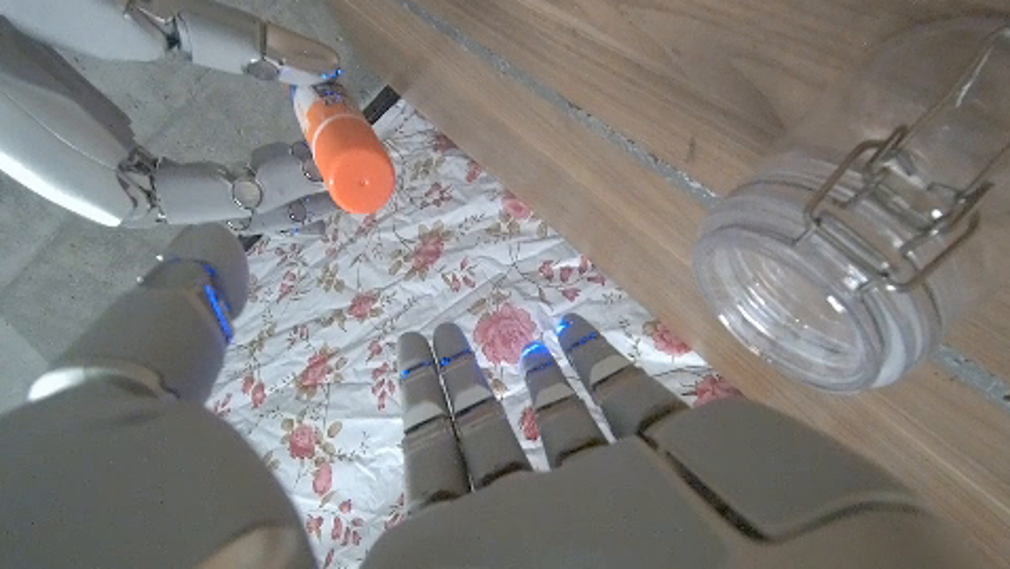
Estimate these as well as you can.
Q1. How much jaw opening does the orange cap require? Give it in centimetres.
A1. 2.4

Q2. I want to know how far the orange cap is from the camera. Give it in centimetres.
A2. 17.3

